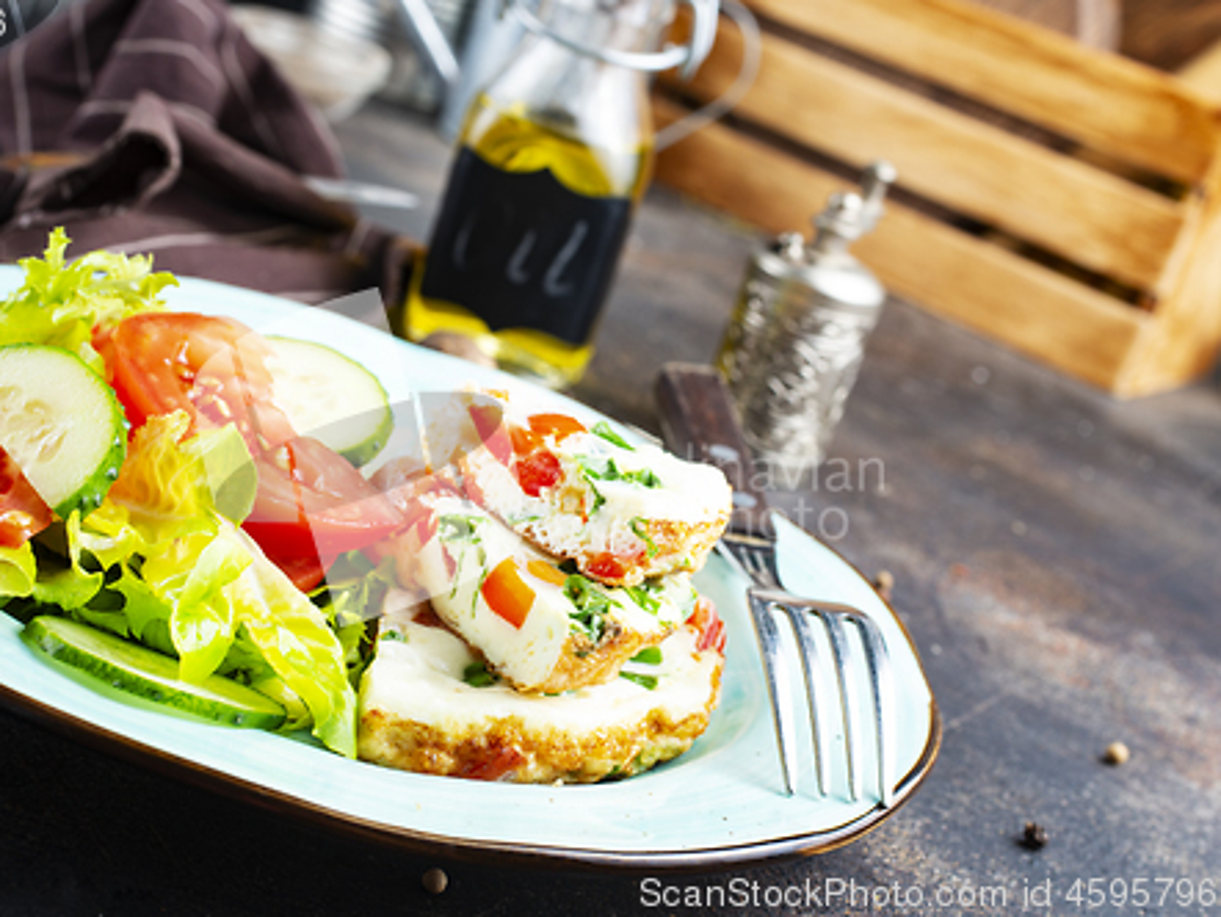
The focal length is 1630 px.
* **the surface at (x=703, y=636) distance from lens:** 39 cm
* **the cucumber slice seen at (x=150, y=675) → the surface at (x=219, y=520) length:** 4 cm
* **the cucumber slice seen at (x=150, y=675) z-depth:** 32 cm
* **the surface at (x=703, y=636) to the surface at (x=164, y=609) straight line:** 13 cm
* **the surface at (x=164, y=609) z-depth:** 34 cm
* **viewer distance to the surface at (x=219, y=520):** 35 cm
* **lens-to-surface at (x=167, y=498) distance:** 35 cm
